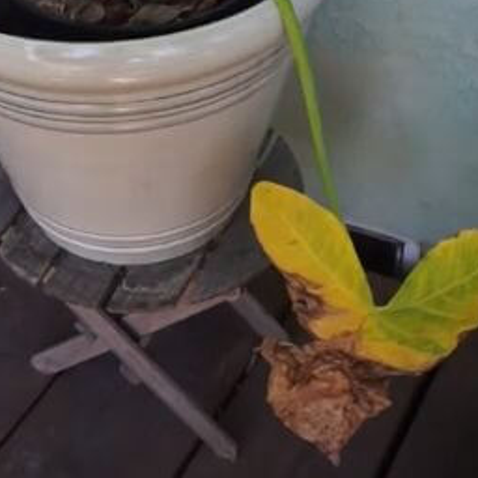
Q1. Can I get the width of the wooden stand near column 142, row 294? (Unit: metres)
A1. 0.30

Q2. Confirm or deny: the wooden stool leg near column 157, row 379 is wider than 0.042 meters.
A2. no

Q3. Out of the yellow leaf near column 312, row 258 and the wooden stool leg near column 157, row 379, which is closer in?
A3. yellow leaf

Q4. Depth reading at the wooden stand near column 142, row 294? (Unit: metres)
A4. 1.40

